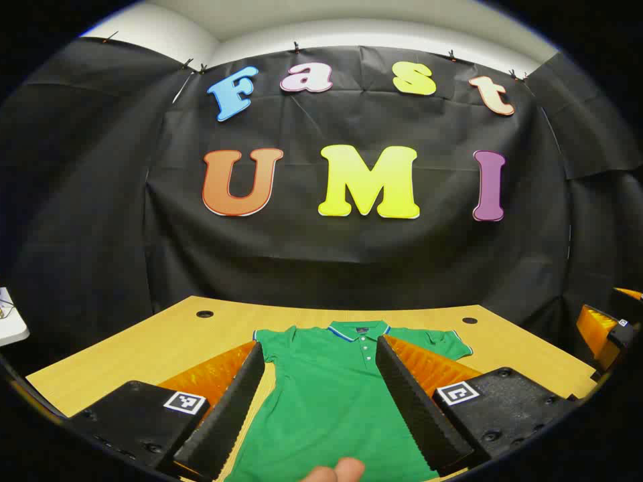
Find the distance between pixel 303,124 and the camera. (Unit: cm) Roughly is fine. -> 64 centimeters
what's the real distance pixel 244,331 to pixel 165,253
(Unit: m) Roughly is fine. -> 0.50 meters
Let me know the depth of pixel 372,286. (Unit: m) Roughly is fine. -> 0.63 meters
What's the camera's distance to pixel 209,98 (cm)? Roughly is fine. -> 63 centimeters
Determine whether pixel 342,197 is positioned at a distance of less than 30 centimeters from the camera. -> No
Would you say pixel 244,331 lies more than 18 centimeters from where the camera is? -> Yes
